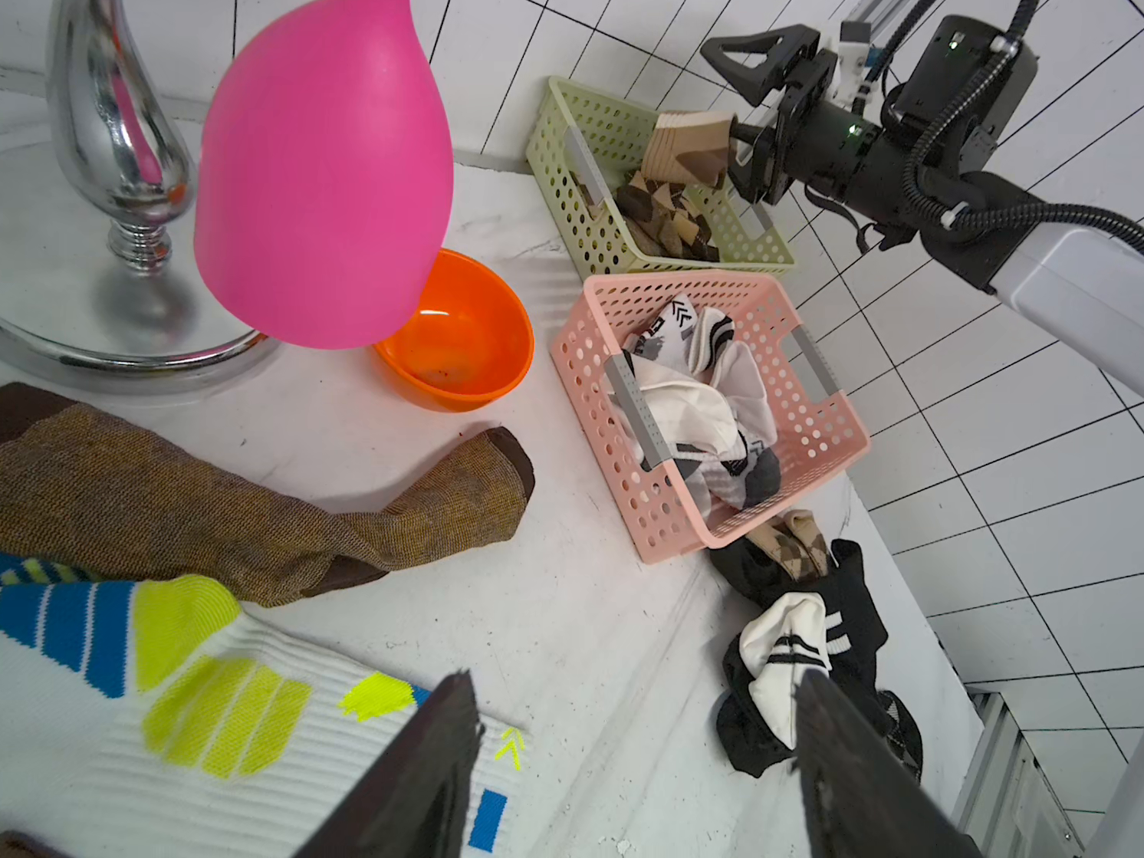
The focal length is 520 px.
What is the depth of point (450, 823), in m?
0.081
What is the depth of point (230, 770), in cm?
20.9
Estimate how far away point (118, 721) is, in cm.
20.1
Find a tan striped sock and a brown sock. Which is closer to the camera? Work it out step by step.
Tan striped sock: at (689, 146), depth: about 53.2 cm
Brown sock: at (175, 488), depth: about 22.8 cm
Compare the depths: 22.8 < 53.2
Answer: brown sock
